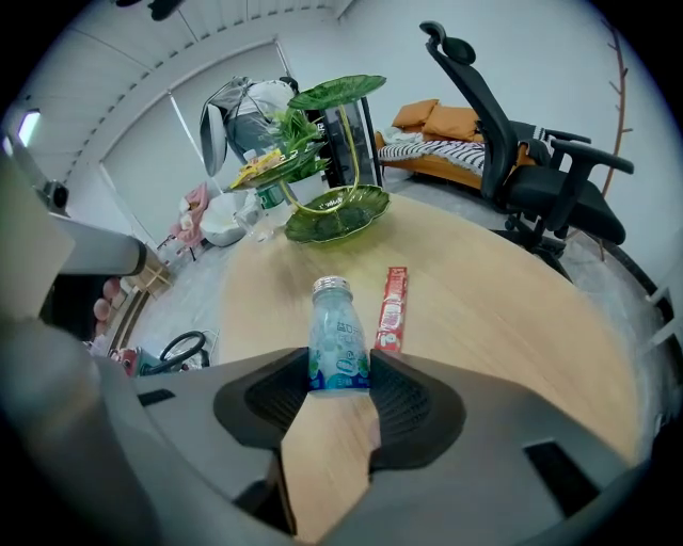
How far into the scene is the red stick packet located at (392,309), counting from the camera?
The red stick packet located at (392,309) sits about 181 mm away.

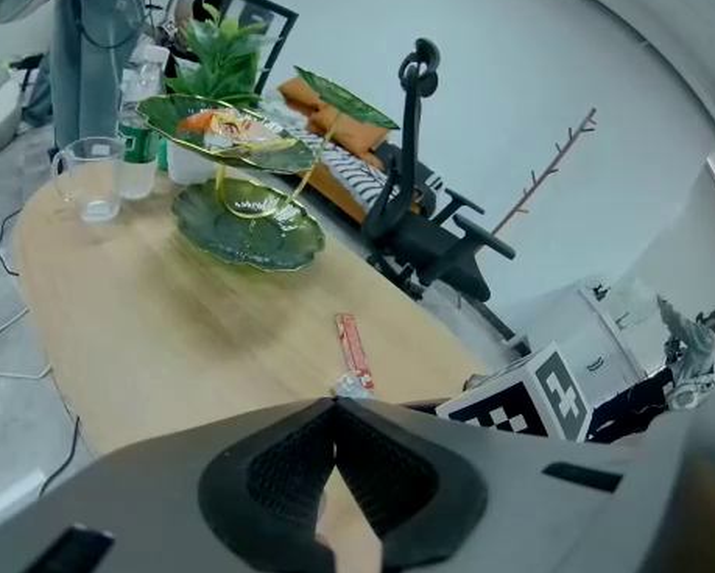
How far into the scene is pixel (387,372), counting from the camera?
Pixel (387,372) sits about 332 mm away.

